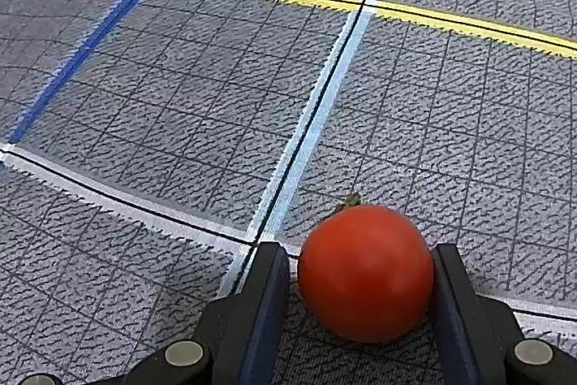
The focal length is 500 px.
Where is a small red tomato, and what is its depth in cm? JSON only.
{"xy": [365, 274], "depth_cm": 10.0}
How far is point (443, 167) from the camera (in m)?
0.15
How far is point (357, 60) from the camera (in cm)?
17.8
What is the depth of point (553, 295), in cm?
12.1
